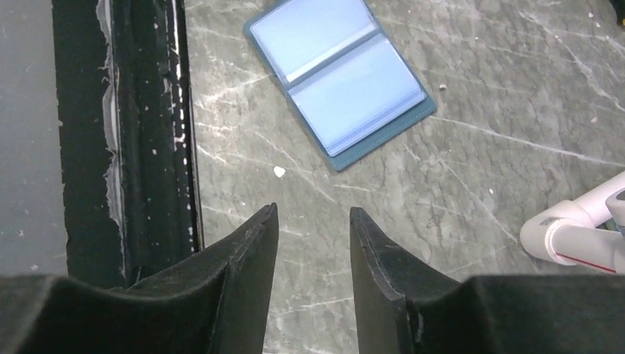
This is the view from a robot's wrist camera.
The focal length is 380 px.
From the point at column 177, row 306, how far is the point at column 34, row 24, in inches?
My estimate is 17 inches.
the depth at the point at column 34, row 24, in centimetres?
Somewhere near 36 centimetres.
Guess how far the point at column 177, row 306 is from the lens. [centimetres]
Around 5 centimetres.
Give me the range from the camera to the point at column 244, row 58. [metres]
The camera is 0.34 metres from the point at column 244, row 58.
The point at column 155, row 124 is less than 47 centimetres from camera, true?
yes
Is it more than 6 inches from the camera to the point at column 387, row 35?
yes
